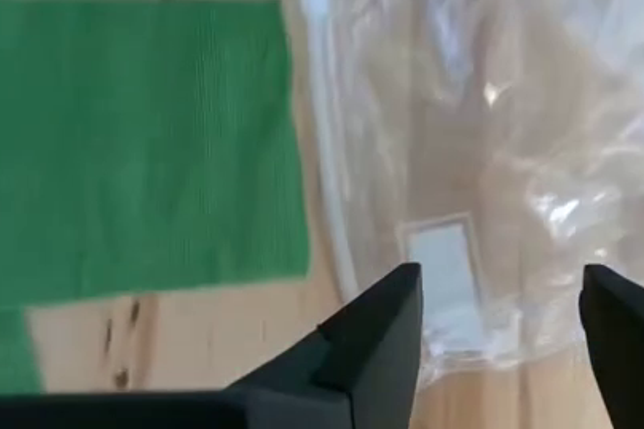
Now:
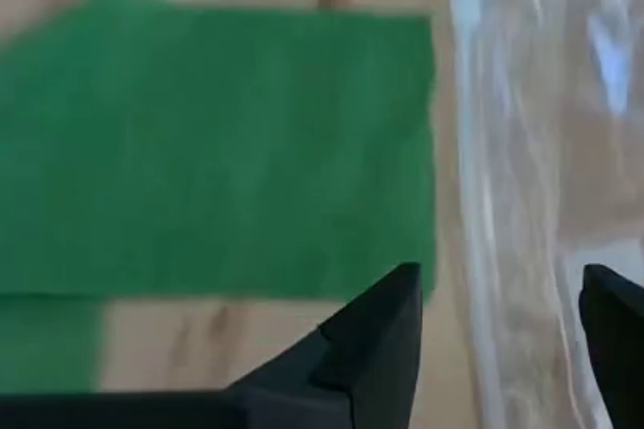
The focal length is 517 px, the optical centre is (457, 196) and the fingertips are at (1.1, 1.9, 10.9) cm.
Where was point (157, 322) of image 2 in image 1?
[80, 320]
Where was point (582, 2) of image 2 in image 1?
out of view
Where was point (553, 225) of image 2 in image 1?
[400, 212]
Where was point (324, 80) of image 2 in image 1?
[184, 78]
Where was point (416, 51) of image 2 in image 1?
[270, 38]
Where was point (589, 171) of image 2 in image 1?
[430, 162]
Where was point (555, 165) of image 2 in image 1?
[403, 156]
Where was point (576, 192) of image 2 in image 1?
[419, 182]
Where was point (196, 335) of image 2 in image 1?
[118, 325]
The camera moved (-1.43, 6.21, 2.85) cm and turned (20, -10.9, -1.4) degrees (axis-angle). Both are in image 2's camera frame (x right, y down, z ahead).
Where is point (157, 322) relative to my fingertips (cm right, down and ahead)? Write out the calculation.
In image 1: (80, 320)
Lens distortion: small
Without the rotation = (80, 320) rotated by (-20, 10.9, 1.4) degrees = (167, 499)
Disparity in y = 499 − 322 = 177 px
Pixels from centre = 499 − 196 = 303 px
Depth = (focal length × move down − pixels from centre × move ahead) / disparity = (517 × 6.21 − 303 × 2.85) / 177 = (3210.57 − 863.55) / 177 = 2347.02 / 177 = 13.3 cm
Right of the camera = (x − centre x) × depth / focal length = (157 − 457) × 13.3 / 517 = -7.7 cm
Down from the camera = (y − centre y) × depth / focal length = (322 − 196) × 13.3 / 517 = 3.2 cm
Offset = (right, down, depth) − fingertips = (-7.7, 3.2, 13.3) − (1.1, 1.9, 10.9) = (-8.8, 1.3, 2.4) cm
Between the fingers? no
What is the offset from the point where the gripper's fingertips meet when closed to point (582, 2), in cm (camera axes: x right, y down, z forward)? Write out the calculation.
In image 1: out of view, so can't triangulate
Estimated depth ≈ 18.4 cm
Right of the camera = (x − centre x) × depth / focal length = (582 − 457) × 18.4 / 517 = 4.4 cm
Down from the camera = (y − centre y) × depth / focal length = (2 − 196) × 18.4 / 517 = -6.9 cm
Offset = (right, down, depth) − fingertips = (4.4, -6.9, 18.4) − (1.1, 1.9, 10.9) = (3.3, -8.8, 7.5) cm
Between the fingers? no
